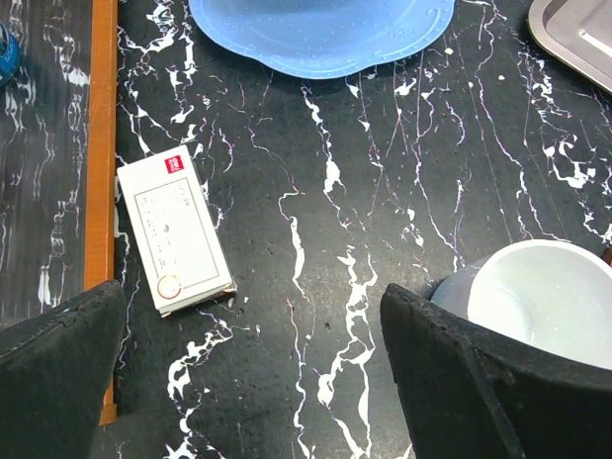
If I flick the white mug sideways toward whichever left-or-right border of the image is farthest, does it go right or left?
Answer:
Left.
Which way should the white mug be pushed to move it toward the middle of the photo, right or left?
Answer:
Left.
